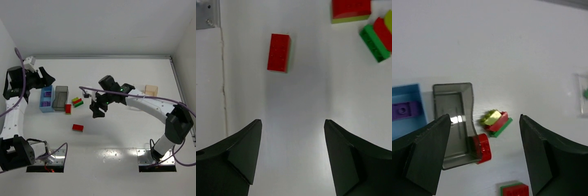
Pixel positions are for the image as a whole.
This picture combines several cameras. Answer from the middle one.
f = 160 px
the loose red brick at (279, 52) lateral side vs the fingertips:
Left
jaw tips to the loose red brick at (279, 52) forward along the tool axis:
16 cm
